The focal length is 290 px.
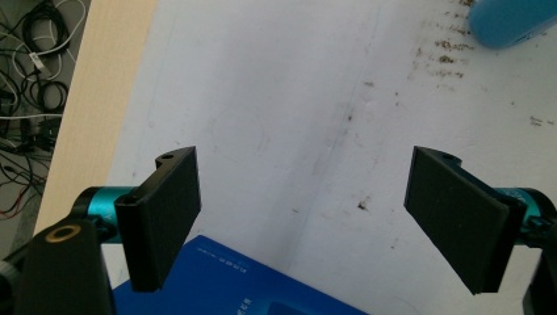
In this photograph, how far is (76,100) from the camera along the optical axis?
1.045 feet

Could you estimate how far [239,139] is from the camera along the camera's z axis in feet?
0.860

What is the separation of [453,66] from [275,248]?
21.4 centimetres

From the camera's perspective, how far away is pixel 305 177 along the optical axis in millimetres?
252

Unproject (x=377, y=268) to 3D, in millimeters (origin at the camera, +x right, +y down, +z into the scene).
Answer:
(85, 95, 244)

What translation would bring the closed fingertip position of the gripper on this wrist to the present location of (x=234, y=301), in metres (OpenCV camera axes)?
(-0.040, 0.093, 0.085)

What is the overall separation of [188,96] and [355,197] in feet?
0.587

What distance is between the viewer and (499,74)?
0.713ft

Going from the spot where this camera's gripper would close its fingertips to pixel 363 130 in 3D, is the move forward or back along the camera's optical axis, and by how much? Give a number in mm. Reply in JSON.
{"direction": "forward", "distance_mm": 127}

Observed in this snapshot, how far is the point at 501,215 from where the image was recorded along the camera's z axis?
6.5cm

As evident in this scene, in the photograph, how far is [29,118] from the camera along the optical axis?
1100mm

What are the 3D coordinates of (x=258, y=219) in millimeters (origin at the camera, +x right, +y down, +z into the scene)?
(-19, 57, 263)

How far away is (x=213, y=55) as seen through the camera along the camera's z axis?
0.263m

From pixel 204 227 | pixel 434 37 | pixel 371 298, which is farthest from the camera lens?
pixel 204 227

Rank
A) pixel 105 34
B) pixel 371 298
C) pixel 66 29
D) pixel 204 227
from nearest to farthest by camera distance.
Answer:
pixel 371 298
pixel 204 227
pixel 105 34
pixel 66 29

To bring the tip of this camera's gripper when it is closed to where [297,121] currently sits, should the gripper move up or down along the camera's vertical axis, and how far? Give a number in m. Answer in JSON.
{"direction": "up", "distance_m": 0.039}

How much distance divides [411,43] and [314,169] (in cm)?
12.9

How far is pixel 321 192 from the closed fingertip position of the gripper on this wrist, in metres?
0.141

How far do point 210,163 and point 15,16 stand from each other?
1.336 metres

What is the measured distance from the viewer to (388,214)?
0.788 feet

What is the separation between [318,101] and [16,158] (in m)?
1.412

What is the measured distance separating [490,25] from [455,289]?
8.00 inches

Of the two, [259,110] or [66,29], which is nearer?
[259,110]

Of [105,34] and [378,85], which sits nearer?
[378,85]

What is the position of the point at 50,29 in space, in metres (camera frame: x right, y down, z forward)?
(-0.839, -0.472, 1.041)

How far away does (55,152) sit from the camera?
1.077 feet
